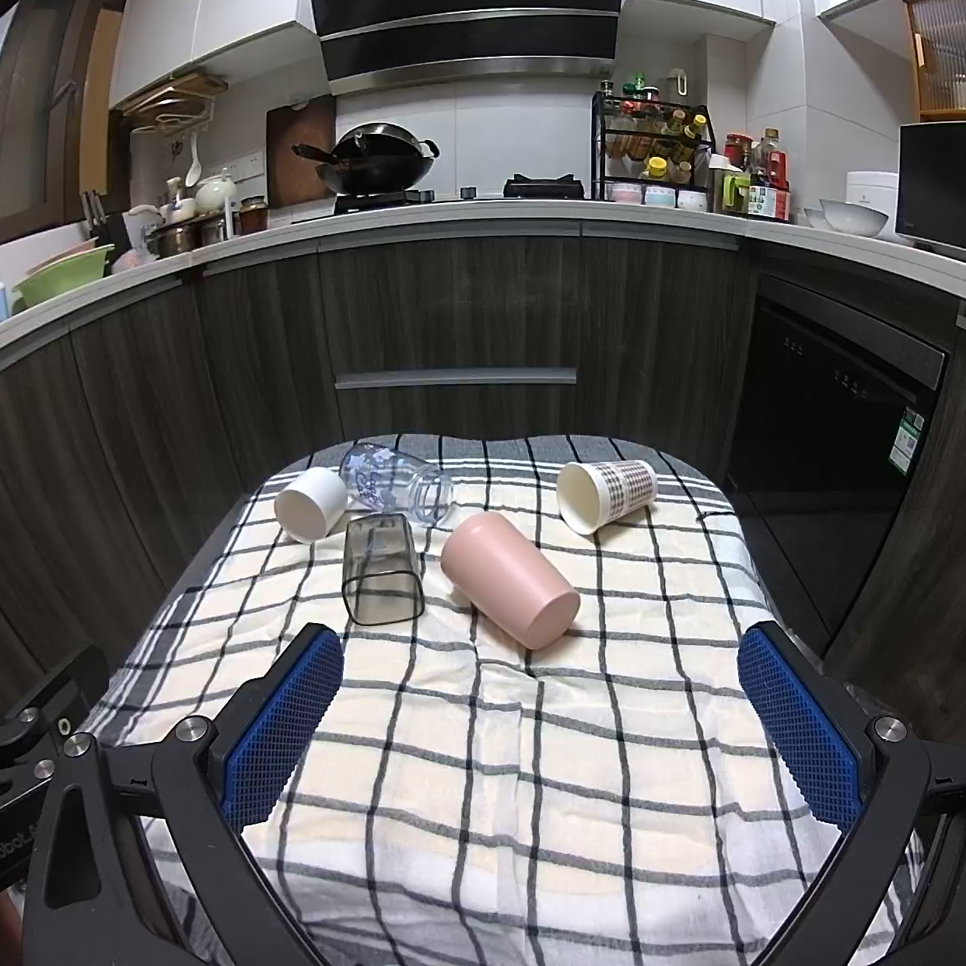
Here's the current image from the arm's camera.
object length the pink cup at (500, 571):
4.7 inches.
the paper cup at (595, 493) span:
4.2 inches.
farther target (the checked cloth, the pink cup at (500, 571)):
The pink cup.
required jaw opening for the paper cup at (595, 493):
2.4 inches.
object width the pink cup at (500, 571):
2.6 inches.
